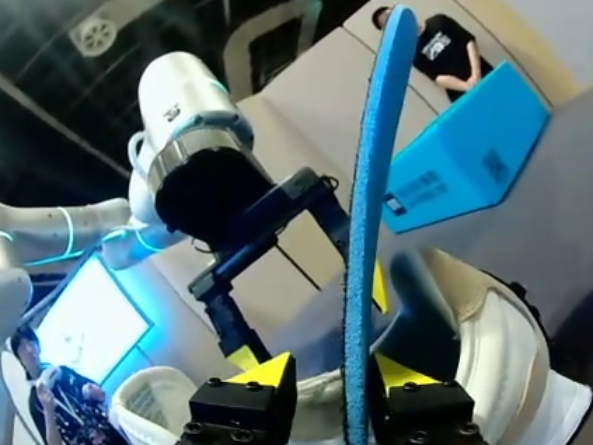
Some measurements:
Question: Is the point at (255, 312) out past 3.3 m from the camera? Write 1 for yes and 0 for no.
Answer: 0

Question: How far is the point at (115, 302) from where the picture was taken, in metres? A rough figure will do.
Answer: Maybe 1.65 m.

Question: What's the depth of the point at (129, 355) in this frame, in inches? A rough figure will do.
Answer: It's about 63 in away.

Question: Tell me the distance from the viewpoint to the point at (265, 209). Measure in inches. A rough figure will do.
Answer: Estimated at 8 in.

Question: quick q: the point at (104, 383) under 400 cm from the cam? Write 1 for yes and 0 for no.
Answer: 1

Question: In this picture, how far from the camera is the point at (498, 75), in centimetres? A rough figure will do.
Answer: Roughly 39 cm.

